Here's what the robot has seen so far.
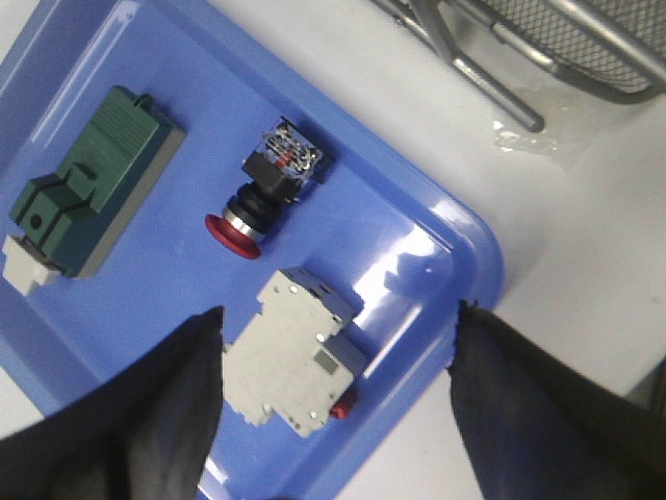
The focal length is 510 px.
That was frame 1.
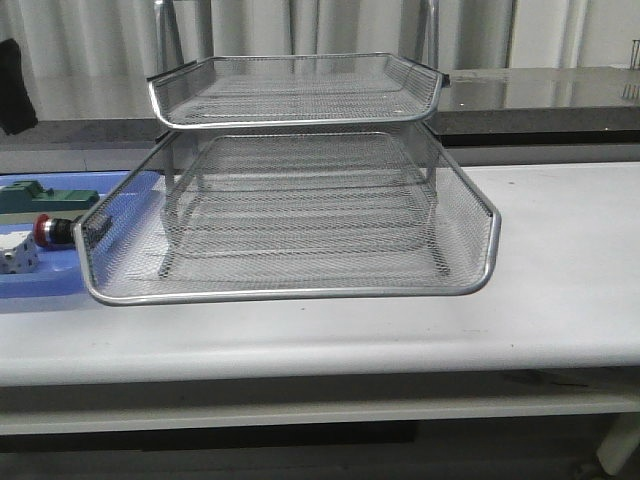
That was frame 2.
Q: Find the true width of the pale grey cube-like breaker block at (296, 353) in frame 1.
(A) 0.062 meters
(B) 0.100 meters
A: A
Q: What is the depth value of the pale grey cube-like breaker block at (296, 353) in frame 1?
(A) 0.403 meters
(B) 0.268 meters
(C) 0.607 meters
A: B
